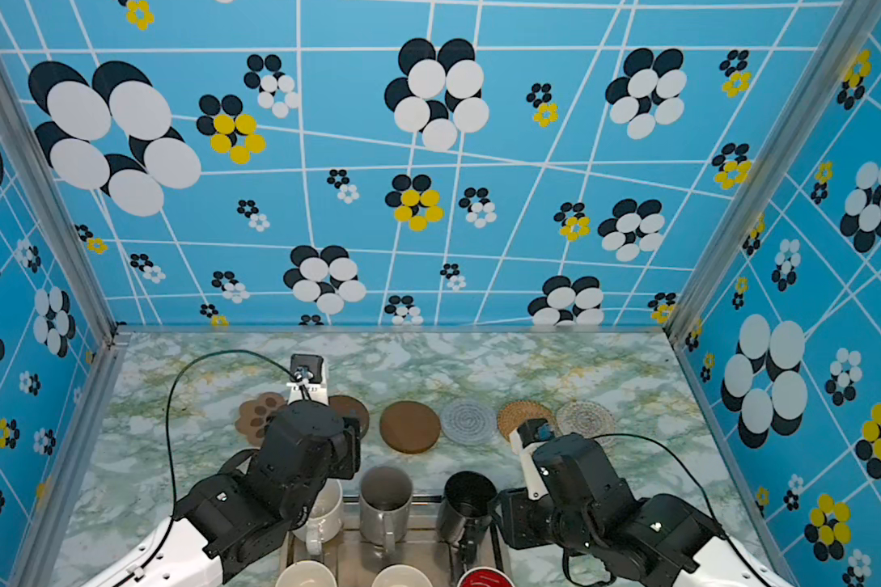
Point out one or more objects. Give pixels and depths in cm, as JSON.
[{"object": "grey metallic mug", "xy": [384, 492], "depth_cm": 88.8}]
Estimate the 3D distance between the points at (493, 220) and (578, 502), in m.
0.64
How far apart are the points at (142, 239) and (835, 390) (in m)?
1.15
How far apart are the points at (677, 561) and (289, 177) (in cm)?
80.6
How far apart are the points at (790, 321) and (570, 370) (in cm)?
35.4
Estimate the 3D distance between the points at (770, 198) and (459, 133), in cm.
52.7
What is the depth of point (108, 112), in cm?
92.4
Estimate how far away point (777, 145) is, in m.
0.93
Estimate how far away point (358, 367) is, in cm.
117.4
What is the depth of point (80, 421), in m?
1.15
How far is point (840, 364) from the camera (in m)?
0.85
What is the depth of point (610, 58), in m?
0.86
